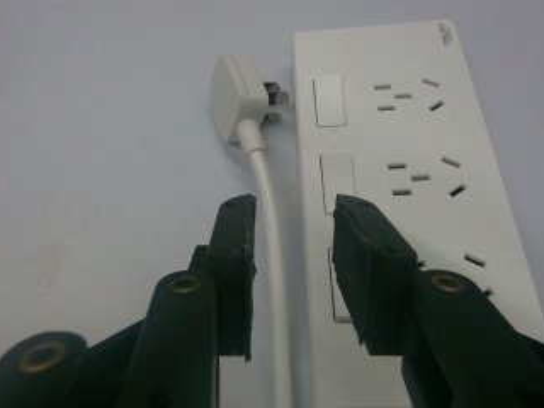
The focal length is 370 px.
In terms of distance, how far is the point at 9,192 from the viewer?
204mm

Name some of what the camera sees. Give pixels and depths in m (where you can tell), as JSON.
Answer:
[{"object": "white round cable", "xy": [267, 221]}, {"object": "white angular plastic plug", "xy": [232, 96], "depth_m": 0.182}]

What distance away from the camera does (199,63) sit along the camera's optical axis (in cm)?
23.1

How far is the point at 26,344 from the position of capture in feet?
0.194

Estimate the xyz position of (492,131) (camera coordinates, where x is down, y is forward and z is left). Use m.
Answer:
(-0.038, 0.196, -0.115)

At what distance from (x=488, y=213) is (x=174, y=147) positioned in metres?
0.158

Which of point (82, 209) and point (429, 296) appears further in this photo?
point (82, 209)

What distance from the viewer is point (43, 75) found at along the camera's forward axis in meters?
0.237

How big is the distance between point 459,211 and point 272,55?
0.469 feet

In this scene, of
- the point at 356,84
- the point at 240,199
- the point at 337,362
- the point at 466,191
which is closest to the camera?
the point at 240,199

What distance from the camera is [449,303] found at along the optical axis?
6.5 cm

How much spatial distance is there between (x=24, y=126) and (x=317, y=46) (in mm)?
182

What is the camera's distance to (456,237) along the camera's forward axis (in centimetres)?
15.0

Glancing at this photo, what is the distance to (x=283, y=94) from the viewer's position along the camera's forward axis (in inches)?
7.73

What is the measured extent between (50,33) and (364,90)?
22.2 cm

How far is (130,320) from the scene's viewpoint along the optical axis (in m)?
0.172

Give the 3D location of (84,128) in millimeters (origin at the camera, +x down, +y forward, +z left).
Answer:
(-46, 218, 113)

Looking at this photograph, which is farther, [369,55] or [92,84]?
[92,84]
